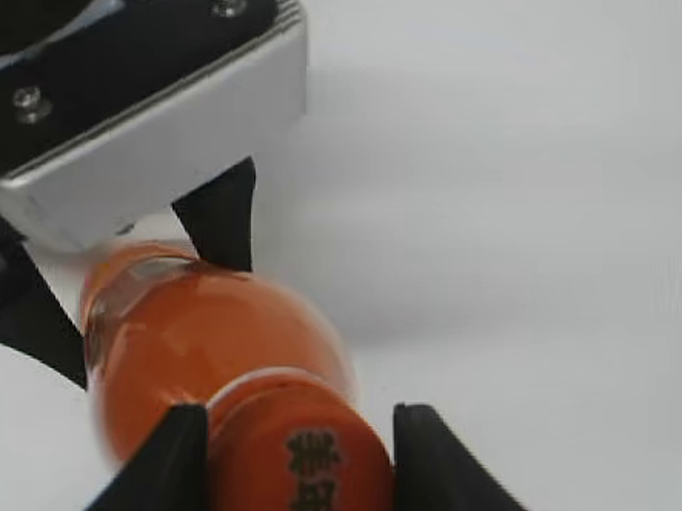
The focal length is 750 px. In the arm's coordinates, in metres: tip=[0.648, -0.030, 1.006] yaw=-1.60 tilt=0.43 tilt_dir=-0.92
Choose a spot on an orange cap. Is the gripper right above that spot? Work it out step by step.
Orange cap: at (300, 499)
Spot straight below the gripper: (302, 467)
Error right in the image ≈ -0.004 m
Error up in the image ≈ 0.000 m
Image right, in the arm's axes = (cos(yaw), sin(yaw)) = (cos(-1.60), sin(-1.60)) = (-0.029, -1.000)
Image up, in the arm's axes = (-sin(yaw), cos(yaw)) = (1.000, -0.029)
Move = error right · image right + error up · image up = -0.004 · (-0.029, -1.000) + 0.000 · (1.000, -0.029) = (0.000, 0.004) m
Target = tip + move = (0.648, -0.030) + (0.000, 0.004) = (0.648, -0.026) m
Length of the move = √(0.000² + 0.004²) = 0.004 m
Lined up (within 0.02 m)? 0.004 < 0.02, so yes
